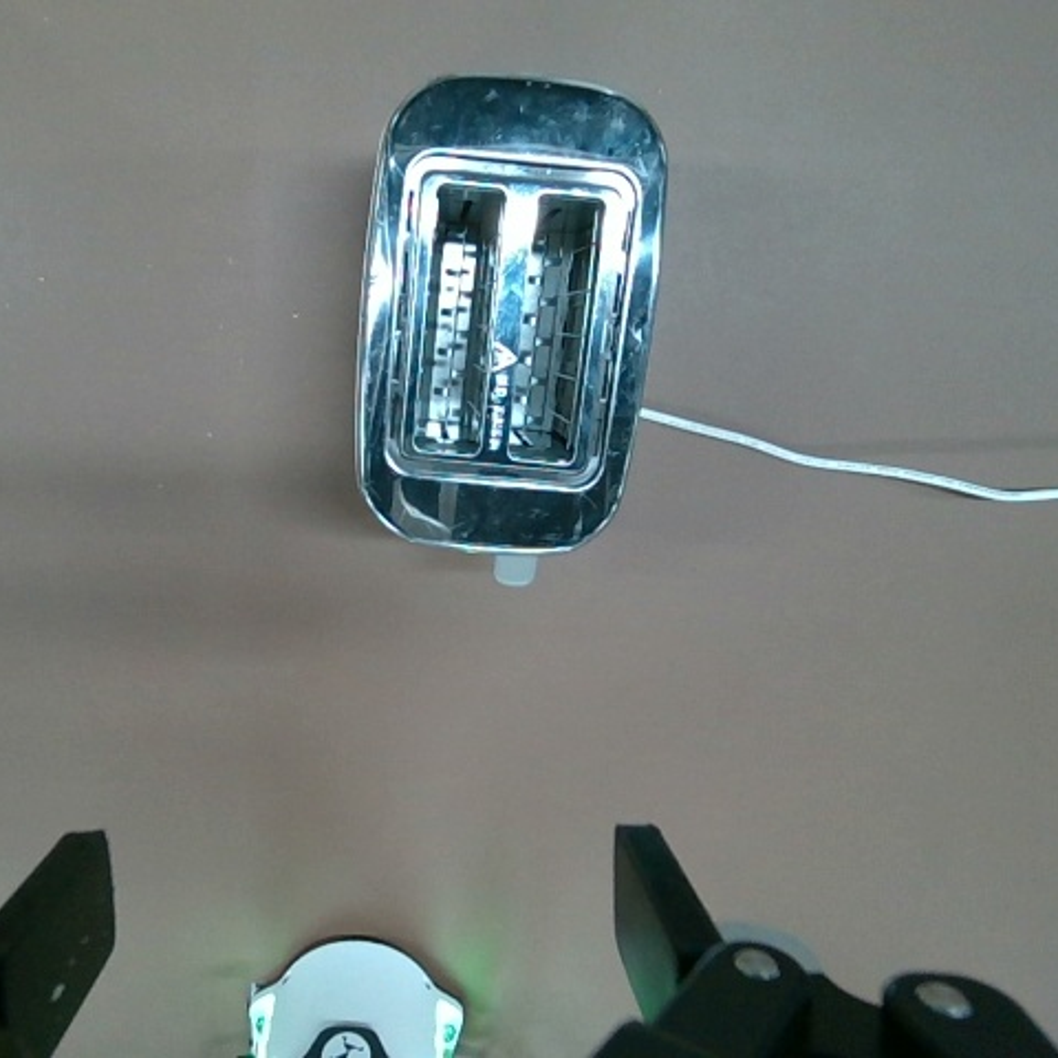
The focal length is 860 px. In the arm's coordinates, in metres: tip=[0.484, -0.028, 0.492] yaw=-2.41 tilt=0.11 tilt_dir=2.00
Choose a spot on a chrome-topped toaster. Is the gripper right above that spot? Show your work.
Chrome-topped toaster: at (508, 353)
Spot straight below the gripper: (412, 517)
Gap right in the picture ≈ 0.052 m
Gap up in the picture ≈ 0.088 m
Picture right, in the arm's axes = (cos(yaw), sin(yaw)) = (cos(-2.41), sin(-2.41)) = (-0.744, -0.668)
Picture up, in the arm's axes = (-sin(yaw), cos(yaw)) = (0.668, -0.744)
Move = gap right × picture right + gap up × picture up = 0.052 × (-0.744, -0.668) + 0.088 × (0.668, -0.744) = (0.020, -0.100) m
Target = tip + move = (0.484, -0.028) + (0.020, -0.100) = (0.504, -0.128) m
Distance to move = √(0.020² + (-0.100)²) = 0.102 m
Lined up (within 0.02 m)? 0.102 ≥ 0.02, so no
